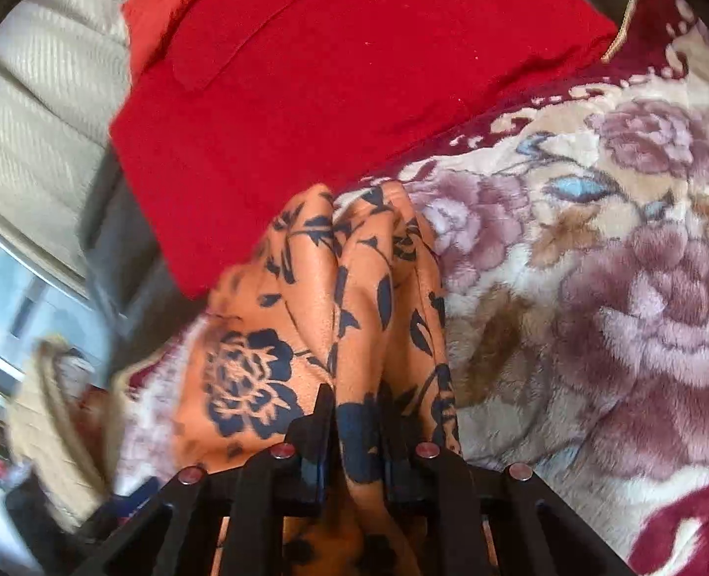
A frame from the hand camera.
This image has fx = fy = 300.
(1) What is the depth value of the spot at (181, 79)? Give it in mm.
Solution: About 407 millimeters.
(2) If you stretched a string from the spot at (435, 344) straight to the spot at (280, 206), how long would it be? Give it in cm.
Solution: About 37.3 centimeters.
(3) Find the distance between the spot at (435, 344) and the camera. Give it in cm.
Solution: About 12.7 centimeters.
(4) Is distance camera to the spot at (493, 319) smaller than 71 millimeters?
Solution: No.
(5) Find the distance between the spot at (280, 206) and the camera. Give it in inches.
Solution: About 17.2 inches.
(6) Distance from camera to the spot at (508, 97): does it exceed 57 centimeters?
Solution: No.
